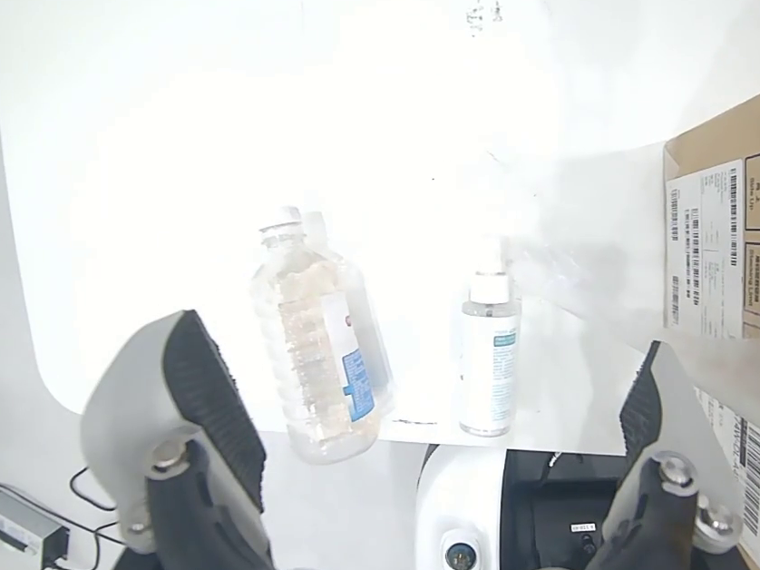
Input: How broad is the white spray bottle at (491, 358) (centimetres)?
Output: About 4.1 centimetres, judging by the image.
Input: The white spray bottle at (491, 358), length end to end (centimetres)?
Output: 14.3 centimetres.
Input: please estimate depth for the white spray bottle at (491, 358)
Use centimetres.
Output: Depth: 30.0 centimetres.
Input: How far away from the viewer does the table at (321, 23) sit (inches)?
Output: I'd say 12.0 inches.
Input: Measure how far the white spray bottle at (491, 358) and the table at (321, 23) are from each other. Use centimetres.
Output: About 26.8 centimetres, straight-line.
